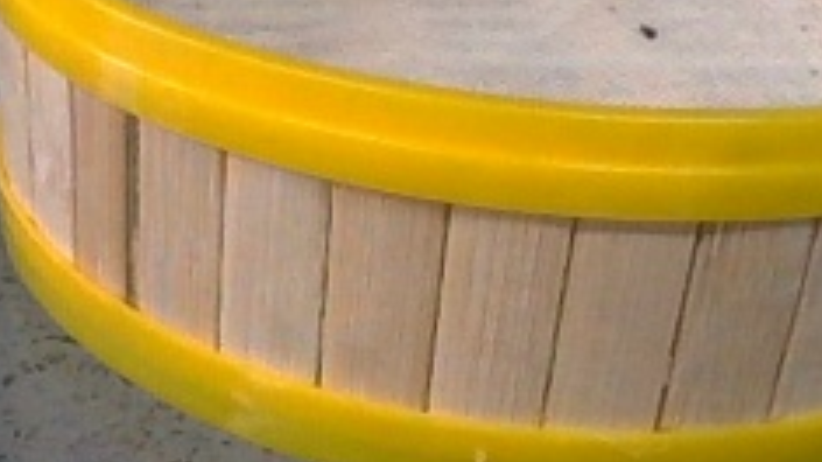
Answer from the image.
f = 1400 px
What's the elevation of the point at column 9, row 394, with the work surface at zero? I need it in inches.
0.0
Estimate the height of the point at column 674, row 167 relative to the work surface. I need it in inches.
2.4
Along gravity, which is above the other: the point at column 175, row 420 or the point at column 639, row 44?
point at column 639, row 44
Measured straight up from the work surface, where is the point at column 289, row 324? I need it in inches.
0.9
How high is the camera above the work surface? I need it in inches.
5.7
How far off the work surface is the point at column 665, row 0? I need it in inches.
1.1
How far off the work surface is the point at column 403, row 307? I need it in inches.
1.3
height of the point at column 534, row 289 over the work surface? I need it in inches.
1.5
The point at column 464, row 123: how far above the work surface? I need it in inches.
2.5
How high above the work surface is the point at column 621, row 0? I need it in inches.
1.1
